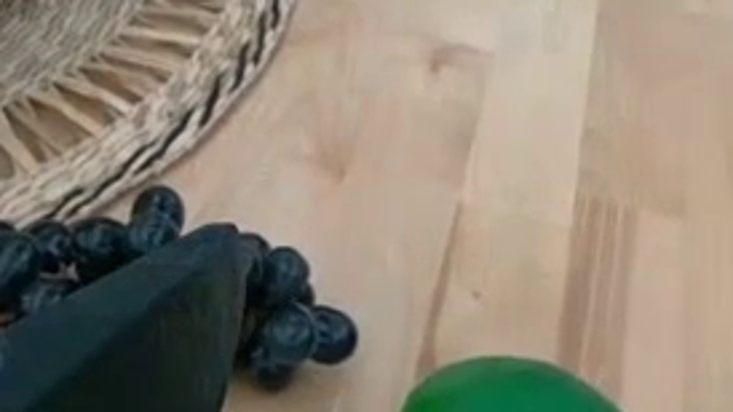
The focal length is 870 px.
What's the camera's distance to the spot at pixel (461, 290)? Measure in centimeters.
About 32.2 cm
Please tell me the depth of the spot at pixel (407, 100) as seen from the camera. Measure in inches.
About 15.1 in
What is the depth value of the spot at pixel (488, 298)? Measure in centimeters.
About 32.1 cm
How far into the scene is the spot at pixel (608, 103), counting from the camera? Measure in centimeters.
About 39.5 cm
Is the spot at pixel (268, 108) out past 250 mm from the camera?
Yes
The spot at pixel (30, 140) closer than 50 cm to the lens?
Yes
